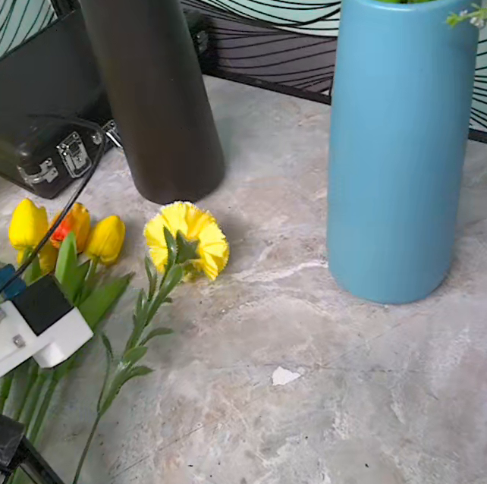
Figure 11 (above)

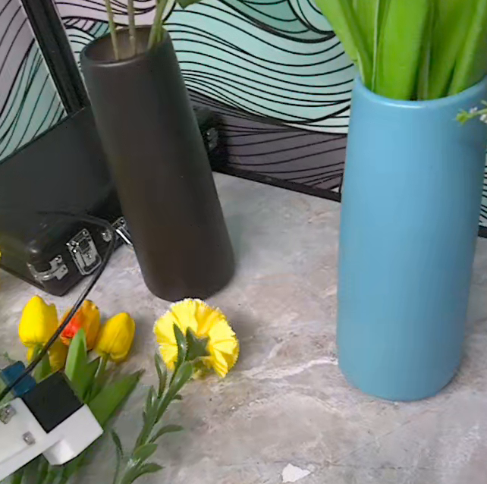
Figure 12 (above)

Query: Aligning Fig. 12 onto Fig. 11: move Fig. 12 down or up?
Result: Up.
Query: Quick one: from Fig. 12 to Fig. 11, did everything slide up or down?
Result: Up.
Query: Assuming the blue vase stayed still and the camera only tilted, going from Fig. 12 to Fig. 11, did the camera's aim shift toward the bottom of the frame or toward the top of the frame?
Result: Toward the bottom of the frame.
